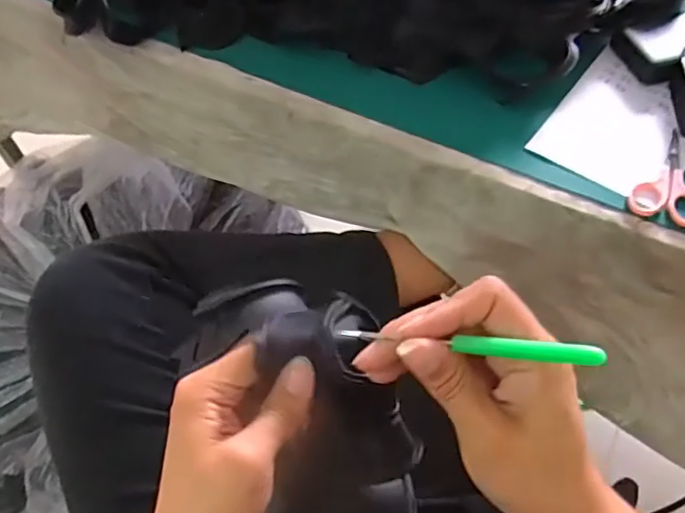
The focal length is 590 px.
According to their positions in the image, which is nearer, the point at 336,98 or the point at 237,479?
the point at 237,479

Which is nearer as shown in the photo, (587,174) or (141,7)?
(587,174)

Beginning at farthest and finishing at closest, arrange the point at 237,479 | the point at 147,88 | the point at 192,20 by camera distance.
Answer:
the point at 147,88, the point at 192,20, the point at 237,479

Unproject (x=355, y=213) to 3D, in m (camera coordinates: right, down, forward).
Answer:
(0.015, -0.051, 0.705)

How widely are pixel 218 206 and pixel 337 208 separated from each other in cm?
53.5

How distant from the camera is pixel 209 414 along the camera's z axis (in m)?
0.276

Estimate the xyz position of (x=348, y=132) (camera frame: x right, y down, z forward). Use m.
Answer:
(0.006, -0.121, 0.577)

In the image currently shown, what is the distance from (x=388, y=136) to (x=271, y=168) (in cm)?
22.0

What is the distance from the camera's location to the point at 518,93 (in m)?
0.585

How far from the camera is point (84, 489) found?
503mm

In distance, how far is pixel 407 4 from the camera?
0.594 m

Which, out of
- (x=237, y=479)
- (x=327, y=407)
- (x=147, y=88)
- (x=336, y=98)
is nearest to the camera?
(x=237, y=479)

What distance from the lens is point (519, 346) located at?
25.5 centimetres

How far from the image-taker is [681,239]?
0.479 metres

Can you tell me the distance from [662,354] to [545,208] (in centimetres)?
21.2

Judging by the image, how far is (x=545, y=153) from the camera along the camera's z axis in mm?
539

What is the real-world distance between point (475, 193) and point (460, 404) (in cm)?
31.6

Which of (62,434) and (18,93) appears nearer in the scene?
(62,434)

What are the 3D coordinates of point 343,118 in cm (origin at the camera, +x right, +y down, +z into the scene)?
(0.1, -13.4, 57.2)

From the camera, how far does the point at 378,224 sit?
0.691 metres

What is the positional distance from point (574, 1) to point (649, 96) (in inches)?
4.74

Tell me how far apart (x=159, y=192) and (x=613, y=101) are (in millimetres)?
795

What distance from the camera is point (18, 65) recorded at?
84.2 cm
